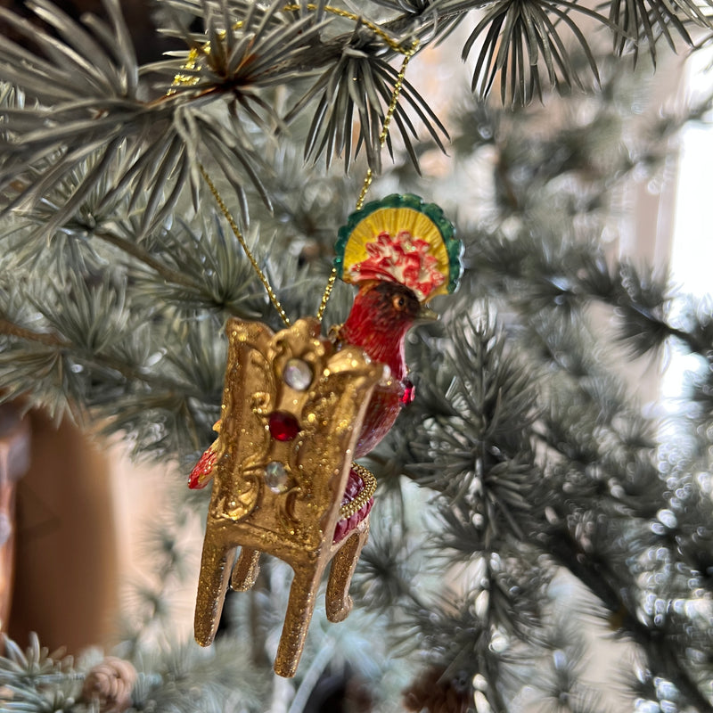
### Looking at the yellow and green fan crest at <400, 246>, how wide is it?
approx. 1.0 in

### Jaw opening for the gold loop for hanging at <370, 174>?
approx. 1.7 in

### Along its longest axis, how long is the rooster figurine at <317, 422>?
approx. 4.0 in

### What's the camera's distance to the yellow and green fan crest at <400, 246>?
approx. 8.2 in

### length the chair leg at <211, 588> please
approx. 0.9 in

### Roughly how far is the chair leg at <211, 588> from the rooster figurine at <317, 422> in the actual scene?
approx. 1.9 in

